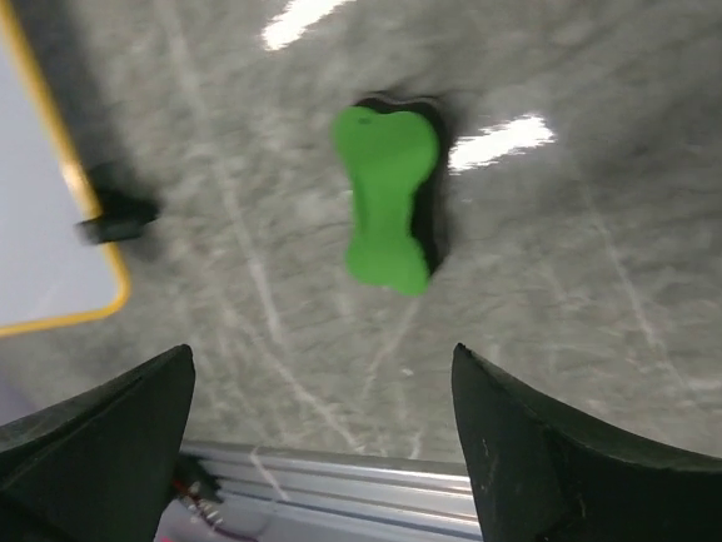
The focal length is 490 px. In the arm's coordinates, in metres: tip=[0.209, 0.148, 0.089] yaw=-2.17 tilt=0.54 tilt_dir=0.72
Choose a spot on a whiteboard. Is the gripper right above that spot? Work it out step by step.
Whiteboard: pixel (11, 265)
Where the gripper would land: (401, 258)
Offset right in the picture ≈ -0.208 m
Offset up in the picture ≈ -0.054 m
Picture right, in the arm's axes = (cos(yaw), sin(yaw)) = (cos(-2.17), sin(-2.17)) = (-0.564, -0.826)
Picture up, in the arm's axes = (-sin(yaw), cos(yaw)) = (0.826, -0.564)
Move = offset right × picture right + offset up × picture up = -0.208 × (-0.564, -0.826) + (-0.054) × (0.826, -0.564) = (0.073, 0.202) m
New position = tip + move = (0.209, 0.148) + (0.073, 0.202) = (0.282, 0.350) m
Length of the move = √(0.073² + 0.202²) = 0.215 m
Lined up (within 0.02 m)? 0.215 ≥ 0.02, so no
